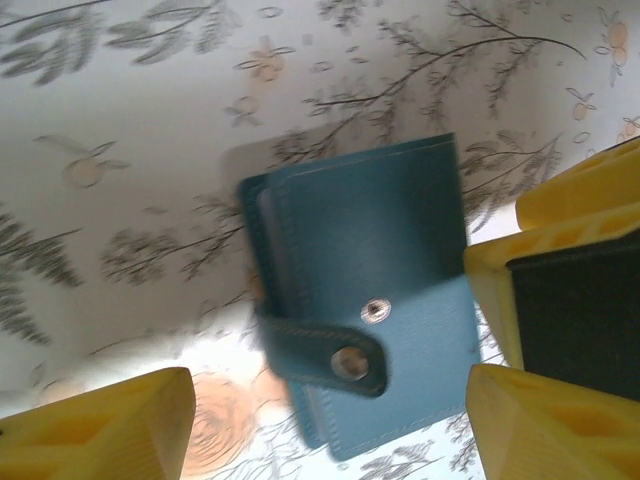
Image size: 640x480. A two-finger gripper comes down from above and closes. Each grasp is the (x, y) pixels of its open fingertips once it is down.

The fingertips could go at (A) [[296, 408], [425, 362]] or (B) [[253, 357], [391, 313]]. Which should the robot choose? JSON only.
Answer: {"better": "B", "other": "slips"}

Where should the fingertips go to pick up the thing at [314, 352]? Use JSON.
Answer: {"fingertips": [[286, 263], [372, 413]]}

